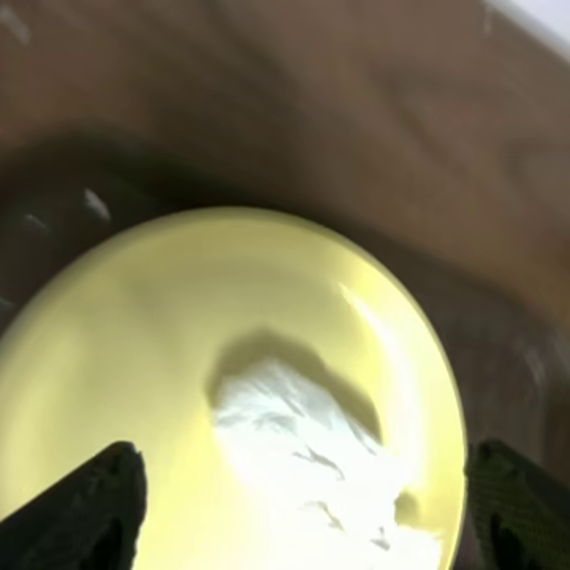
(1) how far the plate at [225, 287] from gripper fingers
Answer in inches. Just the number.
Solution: 4.5
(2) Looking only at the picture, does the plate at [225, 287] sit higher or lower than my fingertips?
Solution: higher
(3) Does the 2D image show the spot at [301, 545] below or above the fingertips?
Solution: below
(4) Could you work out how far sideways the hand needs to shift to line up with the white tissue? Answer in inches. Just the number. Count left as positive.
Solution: -0.1
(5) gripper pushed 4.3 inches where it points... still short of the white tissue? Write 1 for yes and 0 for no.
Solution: 0
